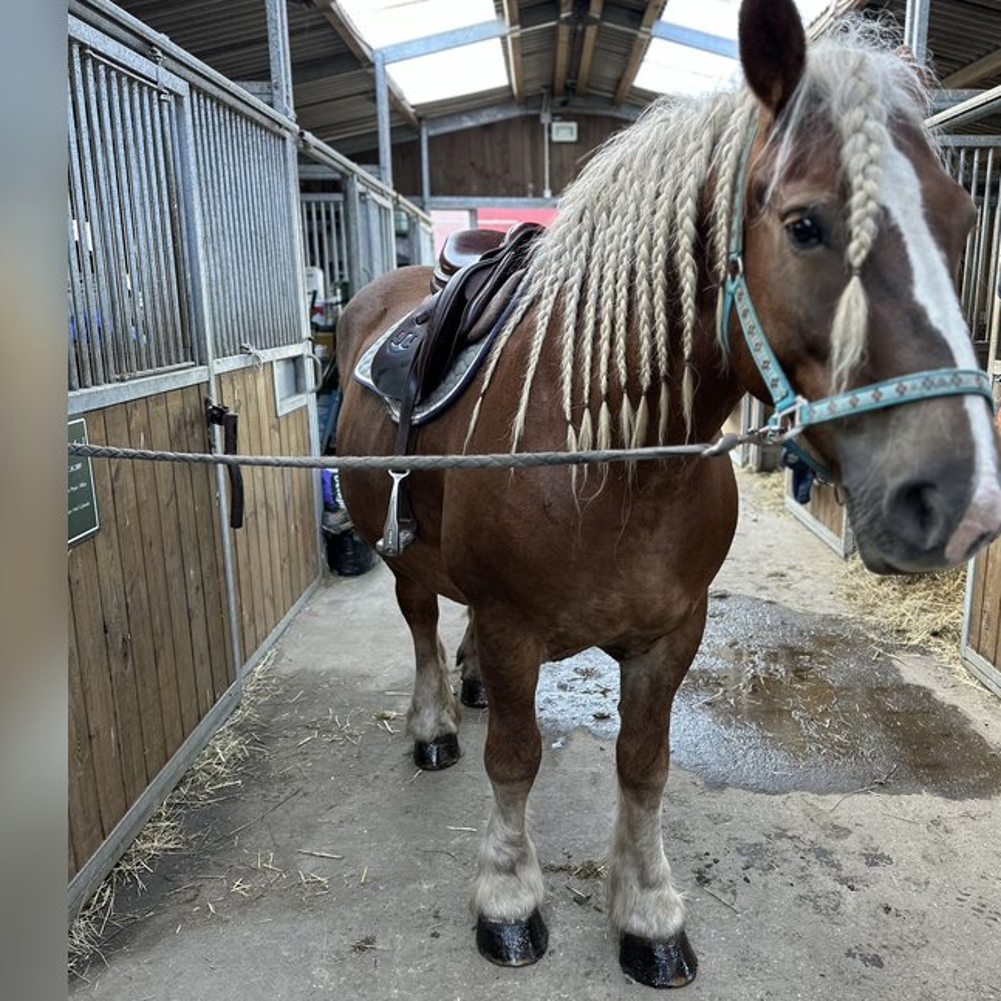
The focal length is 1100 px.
The camera sees the chestnut horse at a depth of 204 centimeters.
The distance from the camera to the lead rope located at x=441, y=464 comes out to 192 centimeters.
In camera coordinates, the name plate on stall located at x=81, y=488 has a depth of 256 centimeters.
